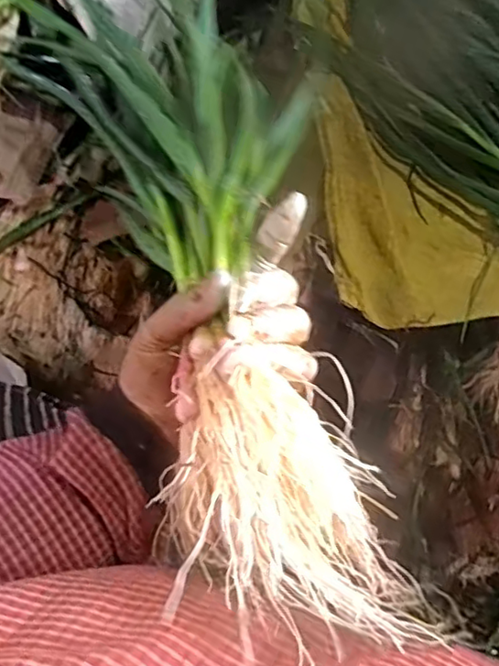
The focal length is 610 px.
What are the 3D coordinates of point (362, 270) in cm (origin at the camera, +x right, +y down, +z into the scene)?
(10.1, -5.7, 54.8)

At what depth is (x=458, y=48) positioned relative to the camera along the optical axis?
0.620m

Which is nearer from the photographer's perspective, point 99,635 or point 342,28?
point 99,635

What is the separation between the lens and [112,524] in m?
0.342

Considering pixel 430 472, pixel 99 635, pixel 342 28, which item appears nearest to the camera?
pixel 99 635

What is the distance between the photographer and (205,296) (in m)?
0.310

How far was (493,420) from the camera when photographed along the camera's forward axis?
568 mm

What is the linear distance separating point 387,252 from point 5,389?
34.7 cm

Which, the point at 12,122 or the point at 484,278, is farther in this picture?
the point at 12,122

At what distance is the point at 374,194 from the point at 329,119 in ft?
0.313

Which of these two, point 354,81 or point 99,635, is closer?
point 99,635

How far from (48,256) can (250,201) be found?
15.41 inches

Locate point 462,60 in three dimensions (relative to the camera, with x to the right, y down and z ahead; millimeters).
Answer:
(219, -280, 611)

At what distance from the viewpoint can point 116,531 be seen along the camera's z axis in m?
0.343

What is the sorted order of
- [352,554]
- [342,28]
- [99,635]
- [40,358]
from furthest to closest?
[40,358] > [342,28] > [352,554] > [99,635]

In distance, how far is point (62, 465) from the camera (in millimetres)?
336

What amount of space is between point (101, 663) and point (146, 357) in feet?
0.483

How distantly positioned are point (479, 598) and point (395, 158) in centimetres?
51.5

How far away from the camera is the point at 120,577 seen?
0.299 meters

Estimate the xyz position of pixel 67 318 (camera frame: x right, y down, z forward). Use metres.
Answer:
(-0.215, -0.018, 0.727)

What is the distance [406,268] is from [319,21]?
1.162 ft

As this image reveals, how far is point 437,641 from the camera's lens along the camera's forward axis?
10.69 inches

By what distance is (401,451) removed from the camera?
0.617 metres
